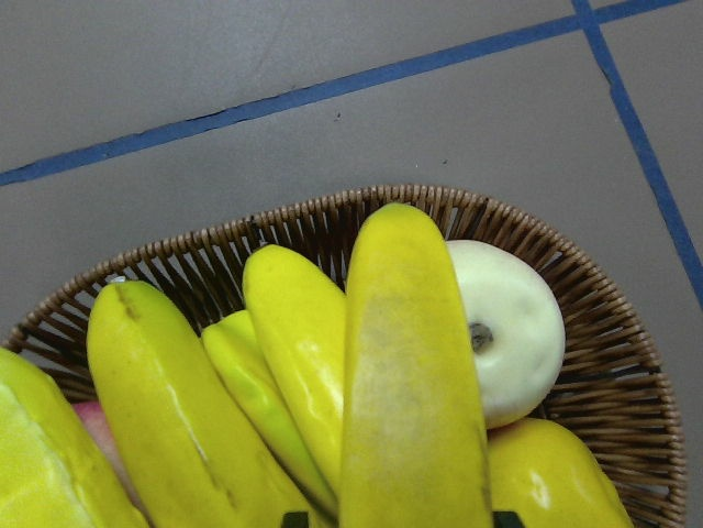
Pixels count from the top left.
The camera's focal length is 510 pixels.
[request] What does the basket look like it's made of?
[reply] Brown woven wicker
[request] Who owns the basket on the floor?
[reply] I can't tell from the photo who it belongs to.
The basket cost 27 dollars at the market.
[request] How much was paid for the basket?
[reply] The basket cost 27 dollars.
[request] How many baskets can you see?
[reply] Just one
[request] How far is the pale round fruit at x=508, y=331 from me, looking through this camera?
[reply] 18.5 cm
